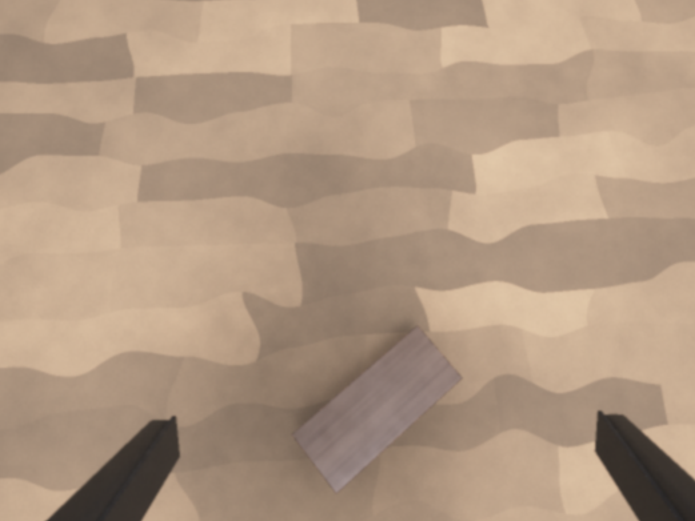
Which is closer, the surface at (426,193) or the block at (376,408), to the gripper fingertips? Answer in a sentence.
The block at (376,408) is the nearer one.
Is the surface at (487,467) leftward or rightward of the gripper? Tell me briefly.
My answer: right.
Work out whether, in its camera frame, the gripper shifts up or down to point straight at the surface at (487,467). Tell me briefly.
Looks like down.
